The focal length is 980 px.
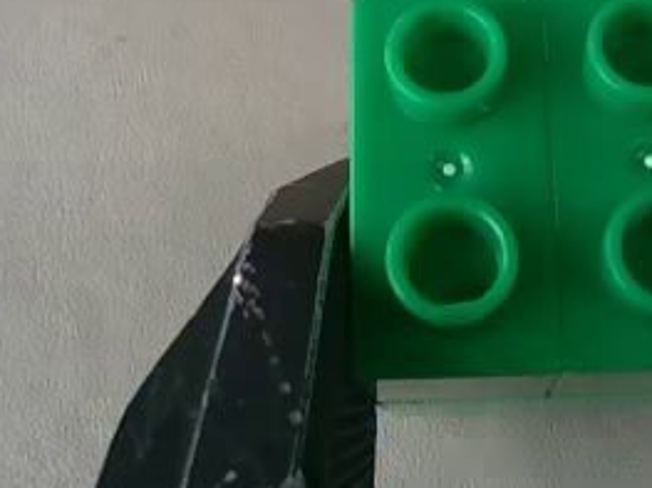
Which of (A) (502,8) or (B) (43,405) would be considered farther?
(B) (43,405)

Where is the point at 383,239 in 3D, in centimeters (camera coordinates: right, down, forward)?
(0.5, -0.1, 8.1)

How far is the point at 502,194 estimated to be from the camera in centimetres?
7.8

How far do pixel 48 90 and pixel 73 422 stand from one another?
0.040m

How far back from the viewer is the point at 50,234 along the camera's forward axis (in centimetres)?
11.7

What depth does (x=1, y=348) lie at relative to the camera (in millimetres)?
115

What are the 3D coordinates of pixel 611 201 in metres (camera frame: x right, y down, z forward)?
(0.023, -0.003, 0.077)

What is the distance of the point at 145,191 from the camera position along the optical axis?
11.3 cm

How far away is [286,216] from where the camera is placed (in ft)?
0.279

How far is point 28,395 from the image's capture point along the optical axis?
0.113 metres

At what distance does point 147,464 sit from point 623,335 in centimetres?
3.6

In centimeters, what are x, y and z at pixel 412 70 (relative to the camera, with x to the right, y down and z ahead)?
(0.7, -1.5, 8.2)

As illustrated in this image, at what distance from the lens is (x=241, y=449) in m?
0.065

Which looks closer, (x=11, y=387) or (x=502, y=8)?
(x=502, y=8)

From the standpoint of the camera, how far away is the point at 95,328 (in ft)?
0.363

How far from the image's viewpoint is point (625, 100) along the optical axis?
75 mm
